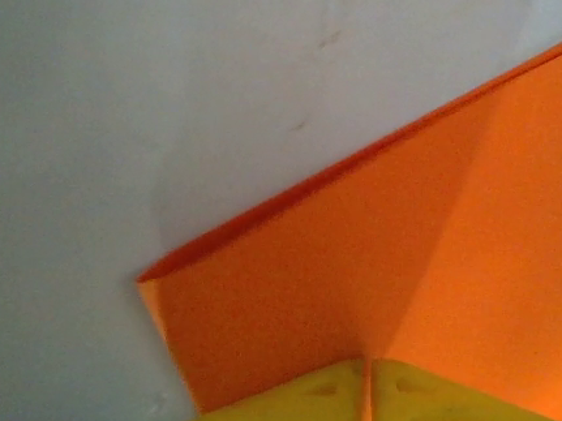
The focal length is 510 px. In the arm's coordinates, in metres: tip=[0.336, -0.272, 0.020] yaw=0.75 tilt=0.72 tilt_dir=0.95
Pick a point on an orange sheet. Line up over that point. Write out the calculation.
Orange sheet: at (434, 261)
Where the gripper would land: (362, 383)
Gap right in the picture ≈ 0.018 m
Gap up in the picture ≈ 0.019 m
Picture right, in the arm's axes = (cos(yaw), sin(yaw)) = (cos(0.75), sin(0.75)) = (0.732, 0.682)
Picture up, in the arm's axes = (-sin(yaw), cos(yaw)) = (-0.682, 0.732)
Move = gap right * picture right + gap up * picture up = 0.018 * (0.732, 0.682) + 0.019 * (-0.682, 0.732) = (0.000, 0.026) m
Goal = tip + move = (0.336, -0.272) + (0.000, 0.026) = (0.336, -0.246) m
Distance to move = sqrt(0.000^2 + 0.026^2) = 0.026 m
Lined up before moving (within 0.02 m)? 0.026 >= 0.02, so no
